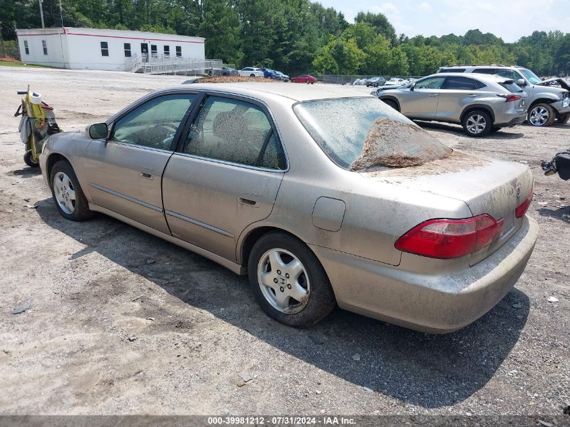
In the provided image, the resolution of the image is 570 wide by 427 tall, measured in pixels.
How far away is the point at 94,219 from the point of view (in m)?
5.19

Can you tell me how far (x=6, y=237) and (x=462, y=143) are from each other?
10.6m

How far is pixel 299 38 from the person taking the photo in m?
78.6

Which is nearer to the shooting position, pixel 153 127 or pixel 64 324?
pixel 64 324

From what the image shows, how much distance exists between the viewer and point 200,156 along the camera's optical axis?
362cm

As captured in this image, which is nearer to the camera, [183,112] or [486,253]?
[486,253]

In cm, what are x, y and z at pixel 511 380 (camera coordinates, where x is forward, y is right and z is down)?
(275, 141, 104)

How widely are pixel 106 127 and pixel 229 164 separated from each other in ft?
5.79

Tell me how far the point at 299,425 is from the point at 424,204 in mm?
1405

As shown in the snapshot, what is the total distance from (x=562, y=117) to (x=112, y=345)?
56.1 feet

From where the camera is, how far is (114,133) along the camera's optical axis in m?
4.41

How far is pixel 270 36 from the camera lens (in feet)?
247

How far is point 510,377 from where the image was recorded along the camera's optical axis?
2781mm

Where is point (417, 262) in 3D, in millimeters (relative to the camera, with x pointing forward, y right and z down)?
(2520, 757, 277)

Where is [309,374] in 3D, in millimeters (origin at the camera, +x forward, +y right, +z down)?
(2766, 152, 1009)

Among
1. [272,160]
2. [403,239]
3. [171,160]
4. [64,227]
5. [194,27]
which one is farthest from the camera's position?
[194,27]

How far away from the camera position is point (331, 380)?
272 cm

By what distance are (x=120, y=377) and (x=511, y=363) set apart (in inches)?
98.5

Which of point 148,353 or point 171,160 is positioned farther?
point 171,160

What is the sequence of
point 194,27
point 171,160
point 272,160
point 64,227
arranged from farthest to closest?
point 194,27 → point 64,227 → point 171,160 → point 272,160

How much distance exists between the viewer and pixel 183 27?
237 feet

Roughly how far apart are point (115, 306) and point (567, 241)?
15.9ft

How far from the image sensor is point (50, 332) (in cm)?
312
